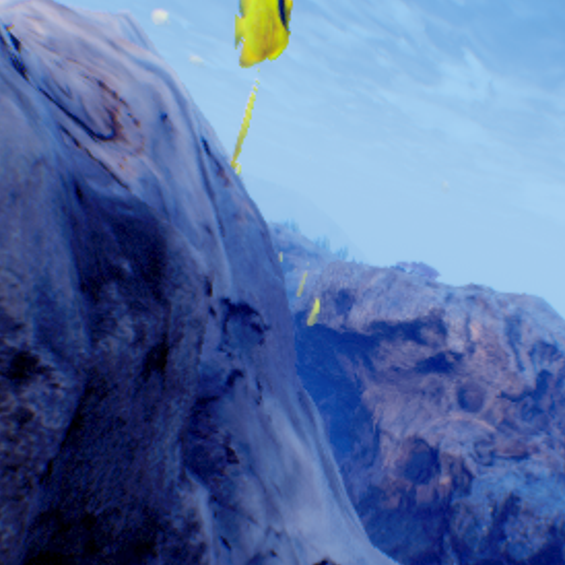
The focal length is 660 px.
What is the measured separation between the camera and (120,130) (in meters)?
3.41

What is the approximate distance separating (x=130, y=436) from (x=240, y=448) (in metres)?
1.42

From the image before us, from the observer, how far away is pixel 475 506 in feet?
16.2

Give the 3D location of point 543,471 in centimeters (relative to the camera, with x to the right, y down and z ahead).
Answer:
(223, 161, 526)

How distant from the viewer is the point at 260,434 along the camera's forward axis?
3.50 meters

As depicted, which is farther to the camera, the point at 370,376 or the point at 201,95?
the point at 201,95

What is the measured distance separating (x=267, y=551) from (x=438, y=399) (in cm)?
395

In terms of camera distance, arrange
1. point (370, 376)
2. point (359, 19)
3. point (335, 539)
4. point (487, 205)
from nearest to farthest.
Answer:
point (335, 539), point (370, 376), point (359, 19), point (487, 205)

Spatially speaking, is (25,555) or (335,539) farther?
(335,539)

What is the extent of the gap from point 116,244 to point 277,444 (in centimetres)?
192

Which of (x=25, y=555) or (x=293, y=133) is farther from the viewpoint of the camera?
(x=293, y=133)

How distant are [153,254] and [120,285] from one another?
231 mm

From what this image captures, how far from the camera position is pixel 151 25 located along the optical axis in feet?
134

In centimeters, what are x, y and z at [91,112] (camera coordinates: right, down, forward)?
(-87, -77, 334)

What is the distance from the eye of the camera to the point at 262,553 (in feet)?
9.53

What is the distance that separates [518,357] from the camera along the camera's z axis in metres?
6.51

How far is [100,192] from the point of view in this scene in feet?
7.16

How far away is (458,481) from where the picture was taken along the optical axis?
5.52 m

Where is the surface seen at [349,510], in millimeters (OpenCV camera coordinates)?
(432, 1446, 3985)

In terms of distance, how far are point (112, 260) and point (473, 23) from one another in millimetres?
25299

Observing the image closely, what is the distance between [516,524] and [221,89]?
51.4 meters

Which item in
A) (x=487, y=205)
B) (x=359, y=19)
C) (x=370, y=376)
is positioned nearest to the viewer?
(x=370, y=376)

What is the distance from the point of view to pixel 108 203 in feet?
7.01
